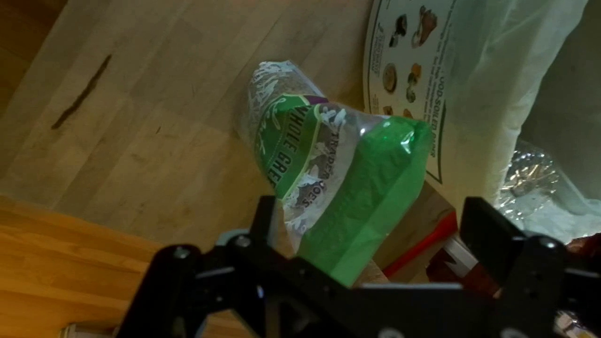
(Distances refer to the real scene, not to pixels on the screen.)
Prompt: how far is it pixel (205, 277) to pixel (1, 228)
No need to be exact. Don't use digits.
Response: One thousand five hundred nineteen millimetres.

Prompt: If I'm looking through this camera, how far away is pixel (455, 225)? No need to be exact. Don't use digits.
Response: Six hundred twenty-five millimetres.

Prompt: Less than 800 millimetres between the lens and pixel (1, 228)?
Response: No.

Prompt: What's the straight distance from pixel (27, 196) over to pixel (583, 67)? No need to be exact. Don't use digits.
Response: Five hundred one millimetres.

Prompt: Of pixel (27, 196) and pixel (481, 158), which is a longer way from the camera?
Response: Pixel (27, 196).

